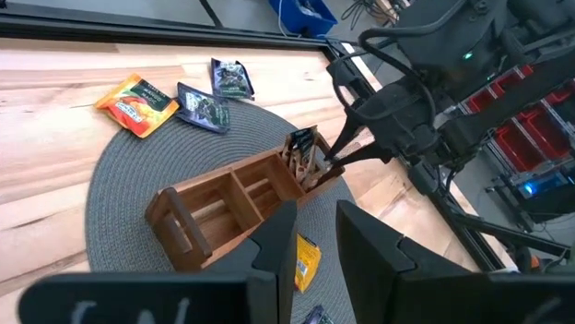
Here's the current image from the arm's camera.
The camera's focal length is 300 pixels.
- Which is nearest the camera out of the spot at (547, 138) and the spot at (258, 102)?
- It looks like the spot at (258, 102) is nearer.
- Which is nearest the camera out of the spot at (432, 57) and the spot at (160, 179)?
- It looks like the spot at (432, 57) is nearer.
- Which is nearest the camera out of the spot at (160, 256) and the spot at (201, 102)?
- It looks like the spot at (160, 256) is nearer.
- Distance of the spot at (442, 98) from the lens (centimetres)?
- Roughly 30.4 centimetres.
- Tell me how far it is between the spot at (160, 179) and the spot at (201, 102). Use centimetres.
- ~13.2 centimetres
